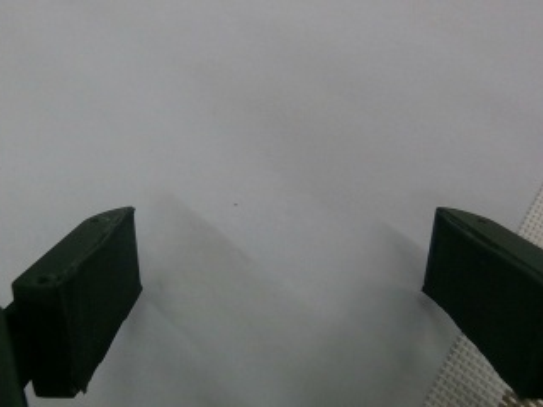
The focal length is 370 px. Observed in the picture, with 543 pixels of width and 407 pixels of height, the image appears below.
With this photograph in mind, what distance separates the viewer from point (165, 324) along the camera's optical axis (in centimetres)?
10.1

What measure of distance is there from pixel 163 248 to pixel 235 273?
2.3cm

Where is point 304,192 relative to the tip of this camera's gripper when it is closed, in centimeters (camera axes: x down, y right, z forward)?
(-1.0, 0.7, 0.4)

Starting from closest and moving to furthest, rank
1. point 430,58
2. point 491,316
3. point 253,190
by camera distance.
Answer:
point 491,316
point 253,190
point 430,58

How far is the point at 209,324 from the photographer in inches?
3.98

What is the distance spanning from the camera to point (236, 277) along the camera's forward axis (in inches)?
4.18

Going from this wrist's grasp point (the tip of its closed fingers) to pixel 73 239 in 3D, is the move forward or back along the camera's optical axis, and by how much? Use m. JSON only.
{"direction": "back", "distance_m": 0.040}

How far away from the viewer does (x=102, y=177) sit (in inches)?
4.64

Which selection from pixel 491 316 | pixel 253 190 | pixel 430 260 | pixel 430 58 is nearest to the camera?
pixel 491 316

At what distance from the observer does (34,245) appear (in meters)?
0.11

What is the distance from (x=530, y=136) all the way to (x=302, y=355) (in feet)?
0.34

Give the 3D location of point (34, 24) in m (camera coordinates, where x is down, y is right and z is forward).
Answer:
(-0.073, -0.096, 0.144)

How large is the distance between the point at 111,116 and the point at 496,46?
143mm

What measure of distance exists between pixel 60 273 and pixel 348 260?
0.08 m

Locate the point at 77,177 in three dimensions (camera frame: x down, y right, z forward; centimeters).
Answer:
(-0.9, -6.4, 11.8)

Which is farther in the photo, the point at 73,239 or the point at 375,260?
the point at 375,260

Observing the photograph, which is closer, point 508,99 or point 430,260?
point 430,260

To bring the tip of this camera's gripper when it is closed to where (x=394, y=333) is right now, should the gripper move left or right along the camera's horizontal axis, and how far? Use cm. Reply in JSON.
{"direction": "right", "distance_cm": 3.0}

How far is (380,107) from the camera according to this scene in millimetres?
130

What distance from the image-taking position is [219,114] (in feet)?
0.42

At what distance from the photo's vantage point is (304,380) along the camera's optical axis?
0.315 ft

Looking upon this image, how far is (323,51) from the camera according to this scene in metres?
0.14

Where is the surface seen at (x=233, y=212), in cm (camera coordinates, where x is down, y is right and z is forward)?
(0.3, -1.2, 11.4)

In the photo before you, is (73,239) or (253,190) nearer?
(73,239)

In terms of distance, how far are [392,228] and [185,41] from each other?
10.2 centimetres

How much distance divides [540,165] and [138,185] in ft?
0.42

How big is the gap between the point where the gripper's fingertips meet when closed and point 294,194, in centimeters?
1.1
